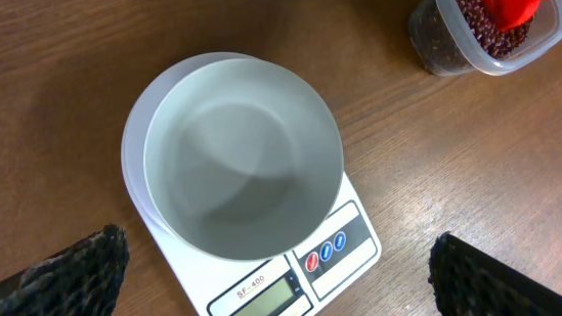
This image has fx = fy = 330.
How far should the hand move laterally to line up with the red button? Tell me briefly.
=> Roughly 2cm right for the red button.
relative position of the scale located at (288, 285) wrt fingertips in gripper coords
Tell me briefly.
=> 0cm right, 15cm down and 11cm forward.
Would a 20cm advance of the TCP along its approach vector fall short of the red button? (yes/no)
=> no
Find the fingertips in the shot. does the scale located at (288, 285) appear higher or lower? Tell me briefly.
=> In the shot, the scale located at (288, 285) appears lower than the fingertips.
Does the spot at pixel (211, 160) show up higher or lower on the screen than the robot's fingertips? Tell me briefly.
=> In the picture, the spot at pixel (211, 160) appears higher than the robot's fingertips.
